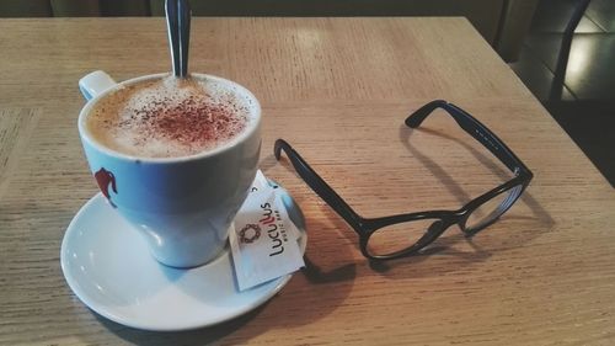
In this image, the depth of the milk foam seen at [170, 117] is roughly 49.5 centimetres.
Depth-wise, of the sugar packet seen at [263, 238] and the white cup rim seen at [174, 159], the nearer is the white cup rim.
Of the two, the eyeglasses seen at [432, 221] and the white ceramic cup seen at [175, 185], the one nearest the camera is the white ceramic cup.
Of the point at [341, 185] and the white saucer seen at [149, 282], nearest the camera position is the white saucer seen at [149, 282].
The depth of the point at [36, 116] is 66.2 centimetres.
The point at [324, 113] has a depth from the camera of 68.6 centimetres.
